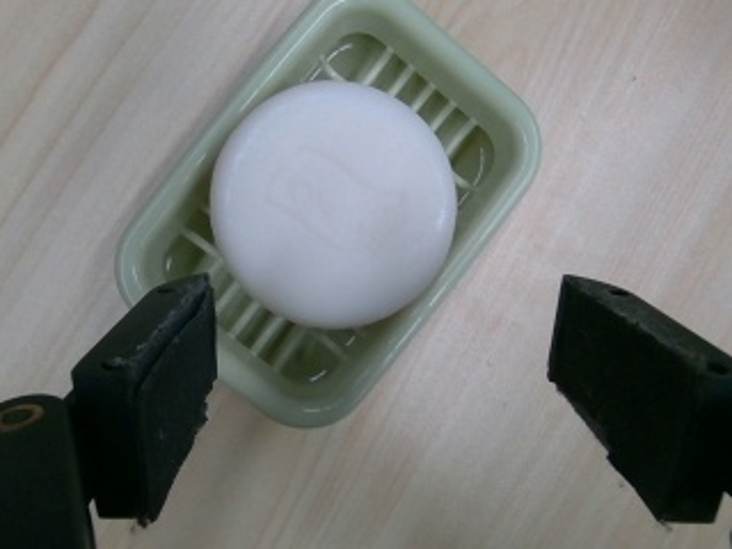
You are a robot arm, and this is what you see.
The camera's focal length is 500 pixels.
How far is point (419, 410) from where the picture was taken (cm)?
18.3 centimeters
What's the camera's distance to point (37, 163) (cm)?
16.2 centimeters
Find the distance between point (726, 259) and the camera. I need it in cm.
19.9 centimeters
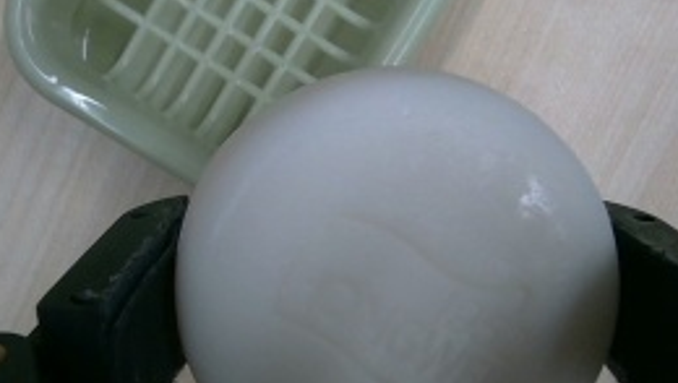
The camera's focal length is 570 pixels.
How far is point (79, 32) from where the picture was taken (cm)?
13.9 centimeters
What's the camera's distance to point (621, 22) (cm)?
16.6 centimeters
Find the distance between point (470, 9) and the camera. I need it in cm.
16.3 centimeters
